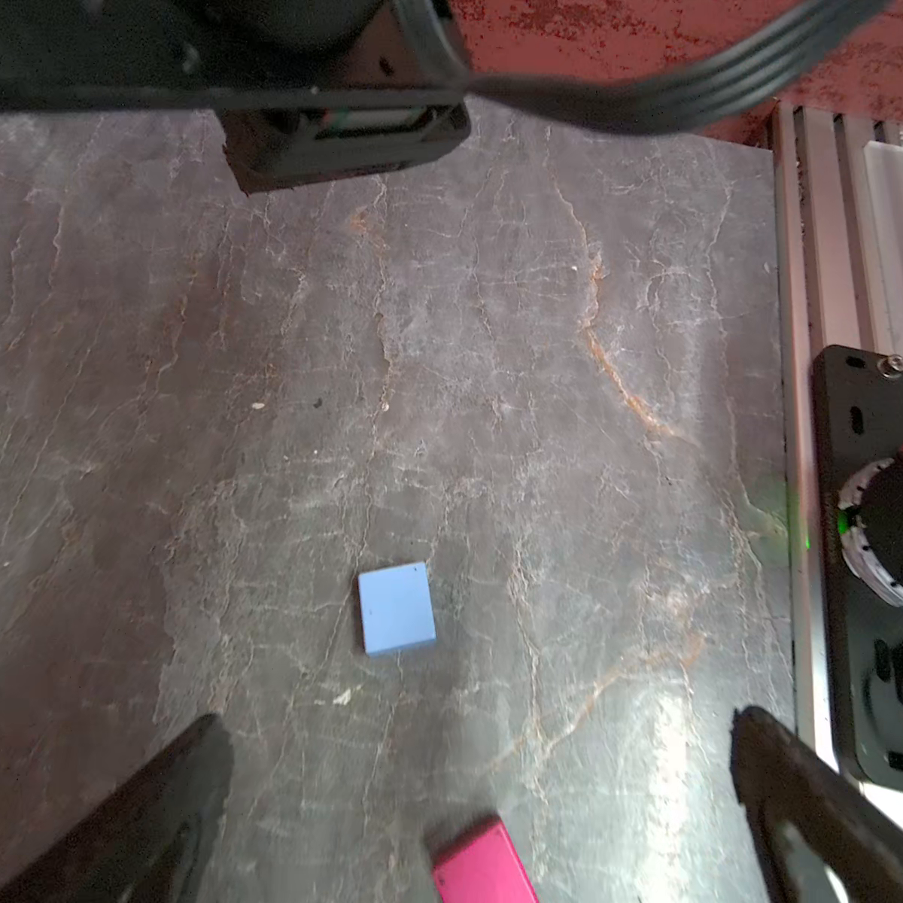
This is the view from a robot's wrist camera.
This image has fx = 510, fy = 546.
**Is the blue block near <399, 625> on the gripper's line, within 5 centimeters? Return a boolean.**
false

**Find: distance between gripper tips and the magenta rectangular block near <479, 873>.**
11.5 centimeters

**How far from the camera would you say the blue block near <399, 625> is?**
20.6 centimeters

